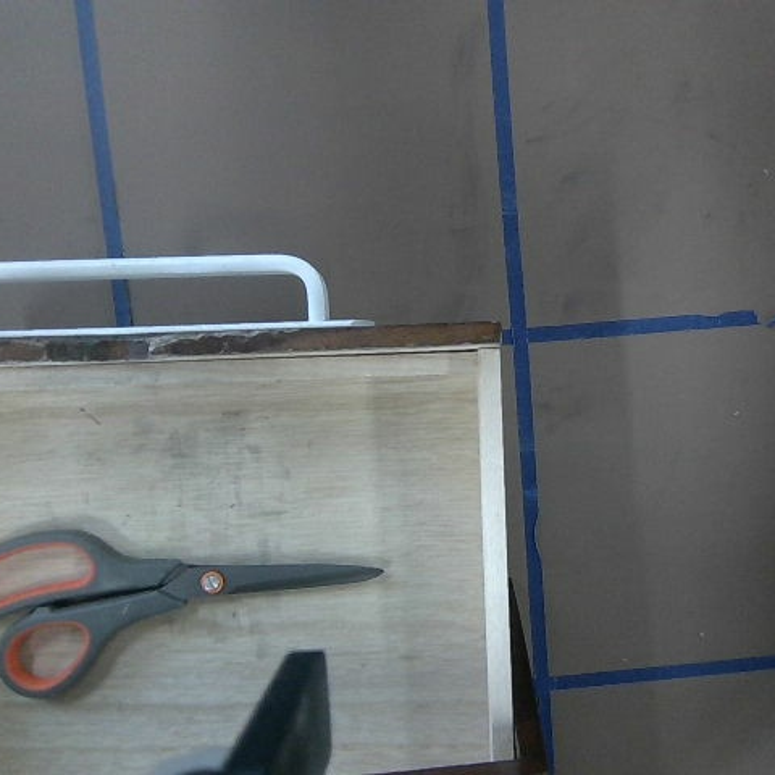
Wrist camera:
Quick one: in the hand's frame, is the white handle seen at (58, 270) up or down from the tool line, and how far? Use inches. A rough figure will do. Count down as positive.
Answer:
-4
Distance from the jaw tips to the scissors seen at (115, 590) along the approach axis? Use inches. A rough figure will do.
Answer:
8
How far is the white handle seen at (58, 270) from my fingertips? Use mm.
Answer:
282
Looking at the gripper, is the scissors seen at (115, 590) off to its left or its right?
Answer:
left
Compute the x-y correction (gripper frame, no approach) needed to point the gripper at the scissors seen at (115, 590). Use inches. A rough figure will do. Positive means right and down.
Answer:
(-8, 2)
